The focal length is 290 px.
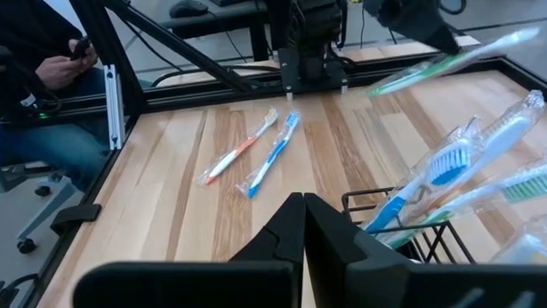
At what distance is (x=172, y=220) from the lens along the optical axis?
1.209 ft

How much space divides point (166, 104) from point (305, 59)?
0.288 m

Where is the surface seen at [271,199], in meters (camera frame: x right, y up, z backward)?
(-0.003, -0.060, -0.377)

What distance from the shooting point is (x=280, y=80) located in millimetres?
601

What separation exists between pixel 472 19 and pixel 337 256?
13.128 ft

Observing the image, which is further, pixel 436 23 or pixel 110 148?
pixel 110 148

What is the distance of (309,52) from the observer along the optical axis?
52.5 cm

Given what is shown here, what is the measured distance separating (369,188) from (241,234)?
176 millimetres

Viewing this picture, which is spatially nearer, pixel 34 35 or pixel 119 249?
pixel 119 249

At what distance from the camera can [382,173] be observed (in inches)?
15.32

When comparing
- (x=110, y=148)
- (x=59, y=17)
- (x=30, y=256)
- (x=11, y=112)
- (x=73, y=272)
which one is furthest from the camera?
(x=30, y=256)

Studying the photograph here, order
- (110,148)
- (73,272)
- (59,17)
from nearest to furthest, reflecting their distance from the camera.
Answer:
(73,272), (110,148), (59,17)

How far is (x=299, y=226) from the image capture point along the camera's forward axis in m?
0.075

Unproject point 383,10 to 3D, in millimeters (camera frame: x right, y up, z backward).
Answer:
(124, 161, -316)

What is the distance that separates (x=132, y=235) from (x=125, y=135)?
0.238 metres

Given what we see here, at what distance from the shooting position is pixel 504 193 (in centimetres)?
17.7

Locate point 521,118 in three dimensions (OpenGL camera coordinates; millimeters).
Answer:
(147, 21, -165)

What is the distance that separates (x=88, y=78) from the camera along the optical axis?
93.8cm

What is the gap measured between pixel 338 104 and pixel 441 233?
33.9cm

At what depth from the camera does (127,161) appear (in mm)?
471

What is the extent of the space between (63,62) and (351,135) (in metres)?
0.918

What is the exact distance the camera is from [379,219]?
0.712ft

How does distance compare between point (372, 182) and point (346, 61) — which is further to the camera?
point (346, 61)
